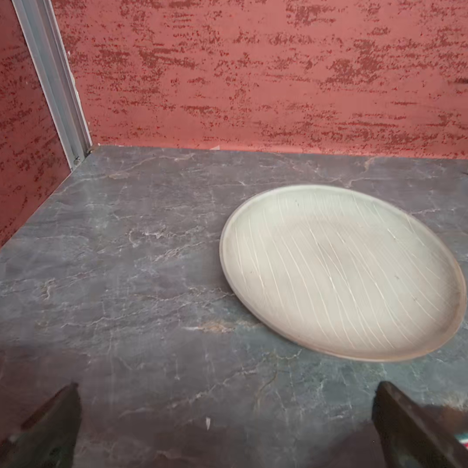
**Question:** Tell me how far the end effector's fingertips are from the grey-beige plate at (339, 270).
a) 19.9 centimetres
b) 9.7 centimetres
c) 4.7 centimetres
**Answer:** a

